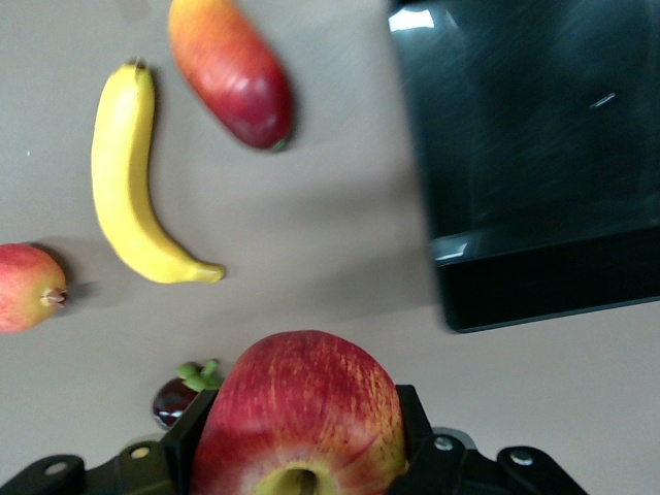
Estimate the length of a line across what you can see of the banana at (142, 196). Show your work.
Physical size ≈ 16.3 cm
Edge pixels: (103, 90), (174, 282)
Size in the image = √((174 − 103)² + (282 − 90)²) = 205 px
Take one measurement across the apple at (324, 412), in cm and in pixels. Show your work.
Physical size ≈ 6.1 cm
Edge pixels: (209, 412), (400, 412)
Size in the image = 400 − 209 = 191 px
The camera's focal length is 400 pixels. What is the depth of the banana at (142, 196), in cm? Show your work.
Depth = focal length × physical size ÷ size in the image = 400 × 16.3 ÷ 205 = 31.8 cm
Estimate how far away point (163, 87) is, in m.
0.324
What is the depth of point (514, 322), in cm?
26.9
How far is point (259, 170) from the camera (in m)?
0.342
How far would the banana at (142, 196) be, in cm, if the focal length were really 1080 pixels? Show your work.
Depth = focal length × physical size ÷ size in the image = 1080 × 16.3 ÷ 205 = 85.9 cm
